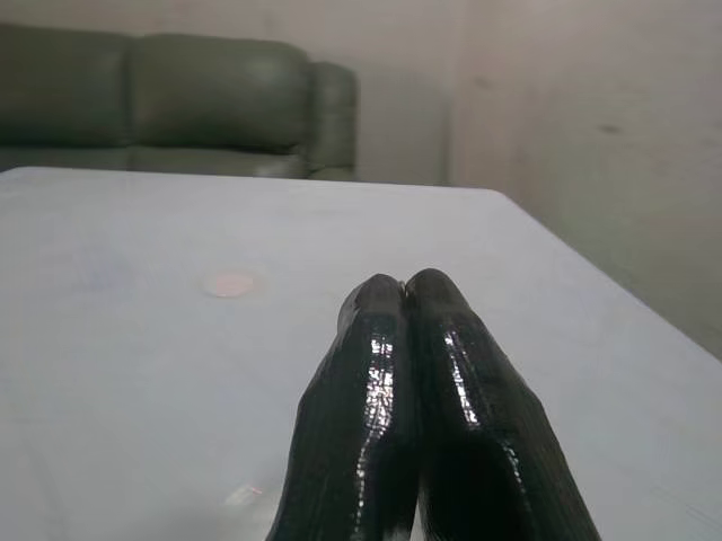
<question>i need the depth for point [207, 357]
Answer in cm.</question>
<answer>Around 28.1 centimetres.</answer>
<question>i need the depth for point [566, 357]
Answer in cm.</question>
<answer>Around 31.1 centimetres.</answer>
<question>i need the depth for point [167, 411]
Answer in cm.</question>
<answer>Around 23.4 centimetres.</answer>
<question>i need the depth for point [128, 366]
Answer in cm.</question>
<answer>Around 26.7 centimetres.</answer>
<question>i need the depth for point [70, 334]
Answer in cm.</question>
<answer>Around 29.4 centimetres.</answer>
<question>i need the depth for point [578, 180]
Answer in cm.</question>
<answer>Around 89.9 centimetres.</answer>
